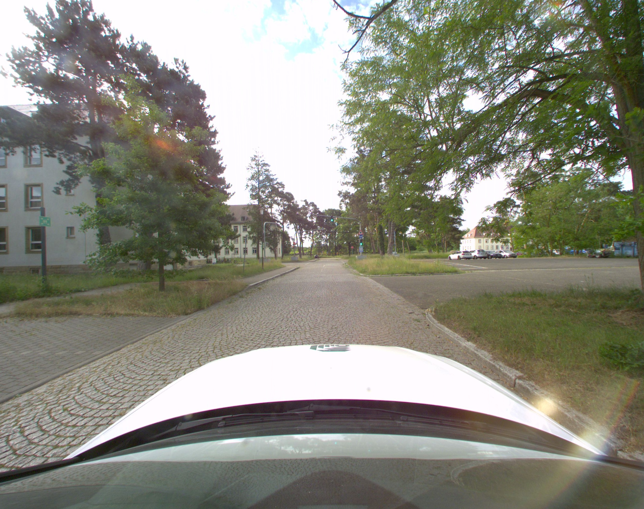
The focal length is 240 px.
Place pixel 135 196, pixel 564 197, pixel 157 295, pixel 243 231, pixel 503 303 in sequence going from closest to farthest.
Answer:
pixel 503 303
pixel 157 295
pixel 135 196
pixel 564 197
pixel 243 231

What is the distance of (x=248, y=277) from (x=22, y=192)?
2106cm

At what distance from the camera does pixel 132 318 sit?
6534mm

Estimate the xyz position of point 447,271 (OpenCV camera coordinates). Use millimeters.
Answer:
(8201, 1222, 16363)

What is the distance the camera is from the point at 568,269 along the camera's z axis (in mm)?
16447

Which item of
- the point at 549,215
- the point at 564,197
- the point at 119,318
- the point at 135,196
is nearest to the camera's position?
the point at 119,318

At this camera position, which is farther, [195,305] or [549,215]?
[549,215]

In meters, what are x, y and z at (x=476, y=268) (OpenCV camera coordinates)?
(11.94, 1.23, 19.15)

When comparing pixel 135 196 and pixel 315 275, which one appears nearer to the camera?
pixel 135 196

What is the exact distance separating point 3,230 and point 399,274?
32081mm

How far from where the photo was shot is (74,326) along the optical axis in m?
5.81

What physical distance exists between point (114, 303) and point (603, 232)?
10769 mm

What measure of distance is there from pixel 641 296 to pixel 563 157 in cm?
363

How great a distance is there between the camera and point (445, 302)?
6.34 m

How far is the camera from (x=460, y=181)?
484 cm

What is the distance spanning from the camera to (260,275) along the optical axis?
17.5m

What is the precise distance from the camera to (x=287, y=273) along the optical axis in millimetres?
21417

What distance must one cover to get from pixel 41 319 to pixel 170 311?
3.13 m

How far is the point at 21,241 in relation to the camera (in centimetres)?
1973

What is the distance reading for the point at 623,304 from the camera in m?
4.41

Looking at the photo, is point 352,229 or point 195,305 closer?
point 195,305

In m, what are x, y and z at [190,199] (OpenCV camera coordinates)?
(-5.81, -2.25, 10.25)

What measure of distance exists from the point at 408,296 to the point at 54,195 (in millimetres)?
28246
